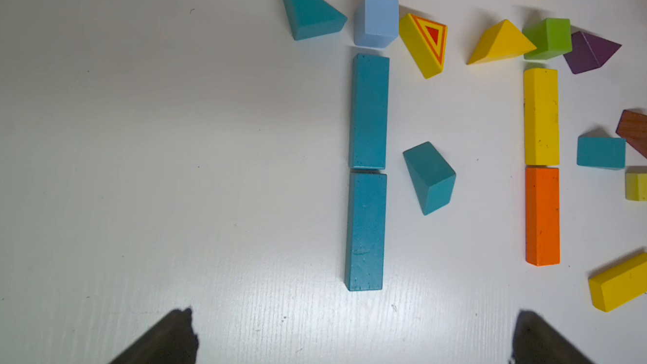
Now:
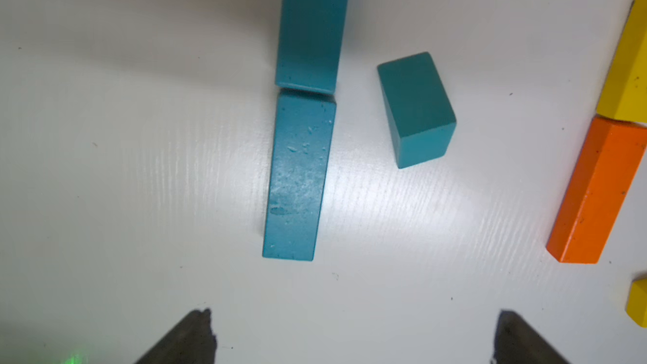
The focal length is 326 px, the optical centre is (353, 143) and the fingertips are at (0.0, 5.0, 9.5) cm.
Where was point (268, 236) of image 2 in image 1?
[351, 274]
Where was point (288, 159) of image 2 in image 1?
[362, 214]
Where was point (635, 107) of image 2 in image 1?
[544, 157]
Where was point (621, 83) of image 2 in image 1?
[532, 145]
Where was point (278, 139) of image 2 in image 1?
[354, 202]
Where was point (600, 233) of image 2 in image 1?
[554, 239]
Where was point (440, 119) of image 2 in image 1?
[447, 173]
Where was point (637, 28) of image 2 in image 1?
[530, 116]
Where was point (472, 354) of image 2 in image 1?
[497, 363]
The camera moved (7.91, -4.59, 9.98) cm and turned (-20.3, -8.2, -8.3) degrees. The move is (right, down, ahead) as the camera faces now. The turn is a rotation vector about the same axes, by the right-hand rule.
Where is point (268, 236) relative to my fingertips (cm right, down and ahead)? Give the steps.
In image 1: (351, 274)
Lens distortion: small
Without the rotation = (351, 274) rotated by (20.3, 8.2, 8.3) degrees = (387, 154)
Shift in x = 387 − 268 = 119 px
Pixels from centre = 387 − 353 = 34 px
Depth = (focal length × move right − pixels from centre × move ahead) / shift = (326 × 7.91 − 34 × 9.98) / 119 = (2578.66 − 339.32) / 119 = 2239.34 / 119 = 18.8 cm
Right of the camera ≈ -4.9 cm
Down from the camera ≈ 5.1 cm
From the fingertips = (right, down, depth) − fingertips = (-4.9, 5.1, 18.8) − (0.0, 5.0, 9.5) = (-4.9, 0.1, 9.3) cm
Between the fingers? no
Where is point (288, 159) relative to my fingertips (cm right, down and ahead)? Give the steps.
In image 1: (362, 214)
Lens distortion: small
Without the rotation = (362, 214) rotated by (20.3, 8.2, 8.3) degrees = (407, 101)
Shift in x = 407 − 288 = 119 px
Pixels from centre = 407 − 353 = 54 px
Depth = (focal length × move right − pixels from centre × move ahead) / shift = (326 × 7.91 − 54 × 9.98) / 119 = (2578.66 − 538.92) / 119 = 2039.74 / 119 = 17.1 cm
Right of the camera = (x − centre x) × depth / focal length = (288 − 353) × 17.1 / 326 = -3.4 cm
Down from the camera = (y − centre y) × depth / focal length = (159 − 143) × 17.1 / 326 = 0.8 cm
From the fingertips = (right, down, depth) − fingertips = (-3.4, 0.8, 17.1) − (0.0, 5.0, 9.5) = (-3.4, -4.2, 7.6) cm
Between the fingers? no
